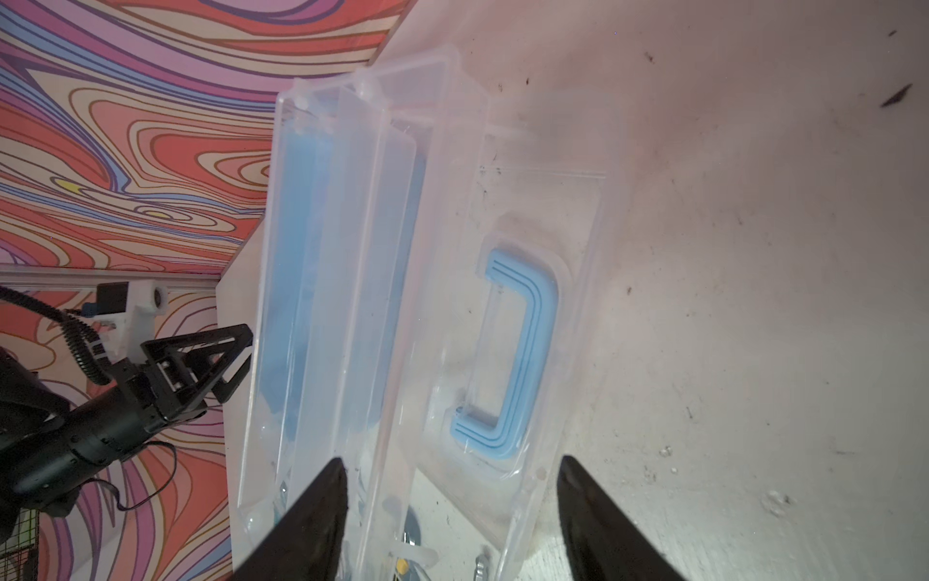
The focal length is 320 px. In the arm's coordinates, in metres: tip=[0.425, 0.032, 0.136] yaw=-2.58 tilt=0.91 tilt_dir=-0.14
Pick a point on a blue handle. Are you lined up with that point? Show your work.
Blue handle: pixel (522, 351)
Spot straight below the gripper: (592, 397)
Offset right in the picture ≈ -0.043 m
Offset up in the picture ≈ 0.021 m
Picture right, in the arm's axes = (cos(yaw), sin(yaw)) = (cos(-2.58), sin(-2.58)) = (-0.846, -0.533)
Picture up, in the arm's axes = (-sin(yaw), cos(yaw)) = (0.533, -0.846)
Move = offset right × picture right + offset up × picture up = -0.043 × (-0.846, -0.533) + 0.021 × (0.533, -0.846) = (0.048, 0.005) m
Goal = tip + move = (0.425, 0.032) + (0.048, 0.005) = (0.473, 0.037) m
Distance to move = √(0.048² + 0.005²) = 0.048 m
Lined up (within 0.02 m)? 0.048 ≥ 0.02, so no
